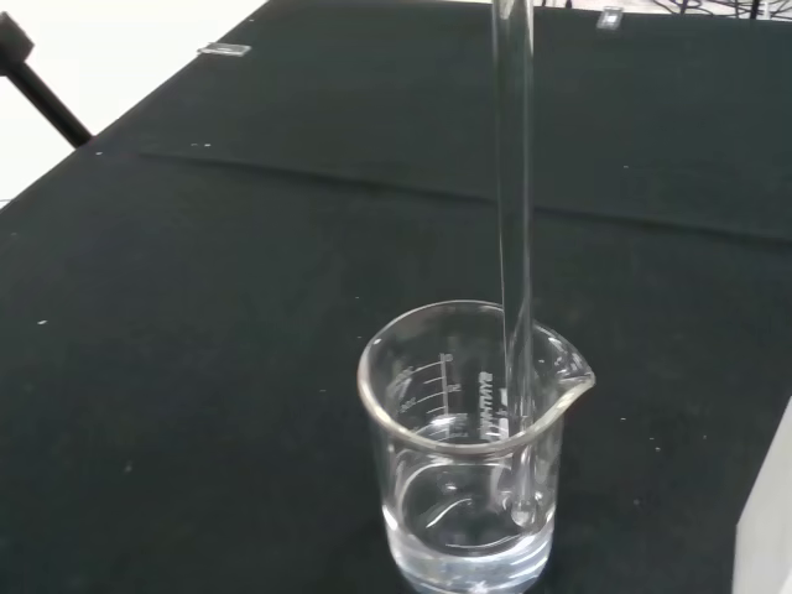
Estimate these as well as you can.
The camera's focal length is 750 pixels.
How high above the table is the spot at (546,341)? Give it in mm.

92

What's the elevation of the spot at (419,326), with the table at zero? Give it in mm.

91

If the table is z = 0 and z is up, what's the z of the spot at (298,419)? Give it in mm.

0

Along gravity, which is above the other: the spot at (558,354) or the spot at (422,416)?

spot at (558,354)

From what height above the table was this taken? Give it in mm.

275

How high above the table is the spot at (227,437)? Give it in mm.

0

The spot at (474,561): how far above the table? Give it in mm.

32

